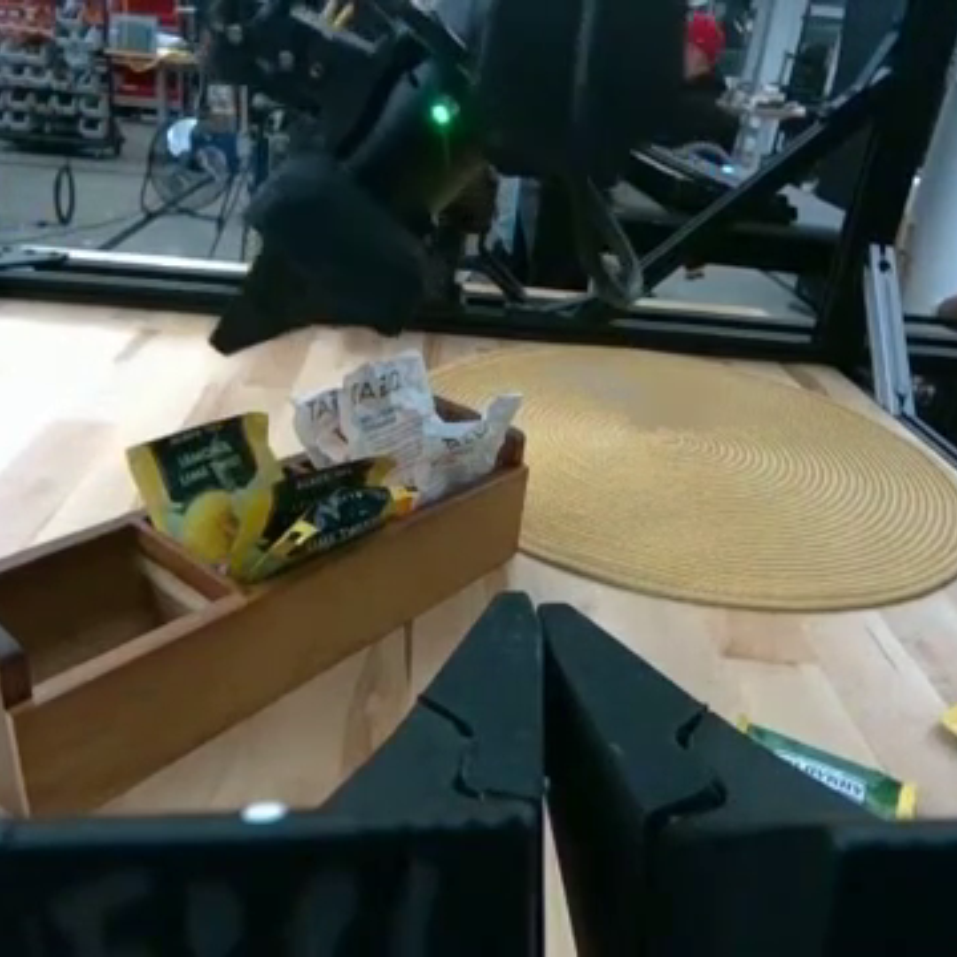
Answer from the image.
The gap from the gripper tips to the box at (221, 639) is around 7 in.
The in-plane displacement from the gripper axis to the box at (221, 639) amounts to 3 in left and 3 in down.
